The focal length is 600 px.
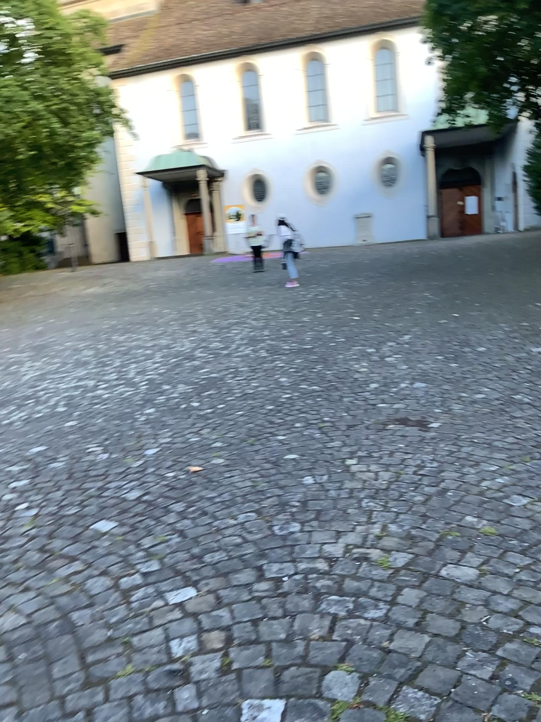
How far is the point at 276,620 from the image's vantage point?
177 cm

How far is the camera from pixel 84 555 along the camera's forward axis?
2326 millimetres

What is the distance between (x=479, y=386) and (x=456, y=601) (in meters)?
2.76

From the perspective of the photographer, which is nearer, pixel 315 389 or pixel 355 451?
pixel 355 451

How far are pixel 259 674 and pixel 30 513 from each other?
5.50ft

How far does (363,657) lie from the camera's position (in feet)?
5.19

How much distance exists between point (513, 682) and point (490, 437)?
1961 mm

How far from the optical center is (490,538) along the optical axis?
215 cm

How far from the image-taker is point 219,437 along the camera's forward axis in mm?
3818

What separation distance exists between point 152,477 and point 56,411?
2.11m

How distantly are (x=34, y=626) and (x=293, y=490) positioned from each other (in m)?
1.27

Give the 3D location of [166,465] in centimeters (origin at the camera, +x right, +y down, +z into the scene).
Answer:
(-58, 63, 337)

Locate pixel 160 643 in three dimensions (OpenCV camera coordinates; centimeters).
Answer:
(-31, 83, 172)

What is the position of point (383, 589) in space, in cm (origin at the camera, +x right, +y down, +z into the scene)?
(36, 74, 189)

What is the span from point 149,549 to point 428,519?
1092mm

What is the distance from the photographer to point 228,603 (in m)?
1.89

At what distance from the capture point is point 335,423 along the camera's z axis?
12.8 ft

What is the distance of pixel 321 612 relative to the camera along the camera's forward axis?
180cm

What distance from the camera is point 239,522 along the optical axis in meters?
2.51
